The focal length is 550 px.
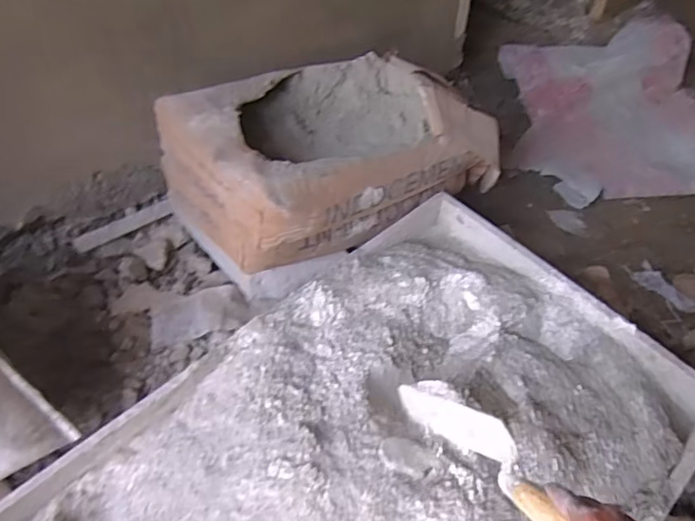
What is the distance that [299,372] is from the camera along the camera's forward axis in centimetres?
81.3

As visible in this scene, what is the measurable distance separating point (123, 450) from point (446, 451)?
463mm

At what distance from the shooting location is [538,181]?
4.660ft

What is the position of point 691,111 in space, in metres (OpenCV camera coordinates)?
(0.992, -0.429, 1.585)

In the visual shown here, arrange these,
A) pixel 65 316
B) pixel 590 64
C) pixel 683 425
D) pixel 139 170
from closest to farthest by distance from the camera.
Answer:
pixel 683 425 < pixel 65 316 < pixel 139 170 < pixel 590 64

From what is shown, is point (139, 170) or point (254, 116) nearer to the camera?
point (254, 116)

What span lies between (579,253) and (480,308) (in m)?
0.44

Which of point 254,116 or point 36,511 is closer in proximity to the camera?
point 36,511

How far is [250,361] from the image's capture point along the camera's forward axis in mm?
827

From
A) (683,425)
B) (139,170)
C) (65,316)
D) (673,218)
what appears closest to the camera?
(683,425)

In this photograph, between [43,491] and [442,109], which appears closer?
[43,491]

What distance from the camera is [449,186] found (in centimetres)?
115.8

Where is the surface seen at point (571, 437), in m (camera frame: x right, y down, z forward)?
(0.321, 0.254, 0.791)

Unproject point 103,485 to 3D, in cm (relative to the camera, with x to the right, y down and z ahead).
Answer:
(-34.8, 32.2, 78.5)

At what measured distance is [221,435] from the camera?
74.2 cm

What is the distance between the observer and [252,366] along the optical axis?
2.684 feet

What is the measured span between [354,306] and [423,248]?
0.20m

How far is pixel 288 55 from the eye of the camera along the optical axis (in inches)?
51.02

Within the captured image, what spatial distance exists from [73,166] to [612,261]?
1.16 meters

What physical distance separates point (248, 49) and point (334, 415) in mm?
863

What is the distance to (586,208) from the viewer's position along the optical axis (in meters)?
1.35

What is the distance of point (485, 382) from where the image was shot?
845mm

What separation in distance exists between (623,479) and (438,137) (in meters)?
0.61
